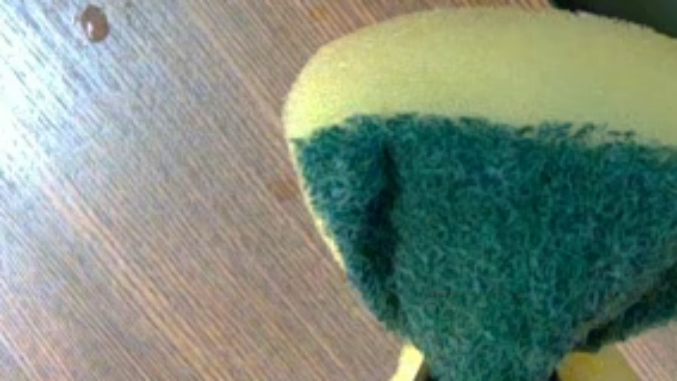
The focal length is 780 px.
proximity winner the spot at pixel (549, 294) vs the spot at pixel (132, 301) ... The spot at pixel (549, 294)
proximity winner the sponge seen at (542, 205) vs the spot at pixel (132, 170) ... The sponge seen at (542, 205)
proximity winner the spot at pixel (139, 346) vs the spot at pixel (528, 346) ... The spot at pixel (528, 346)
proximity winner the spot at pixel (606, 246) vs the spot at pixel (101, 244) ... The spot at pixel (606, 246)
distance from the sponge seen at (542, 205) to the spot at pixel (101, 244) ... 240 millimetres
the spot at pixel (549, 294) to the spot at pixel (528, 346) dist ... 6 millimetres
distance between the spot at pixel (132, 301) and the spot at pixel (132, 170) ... 45 millimetres
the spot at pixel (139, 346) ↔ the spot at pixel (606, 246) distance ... 243 millimetres
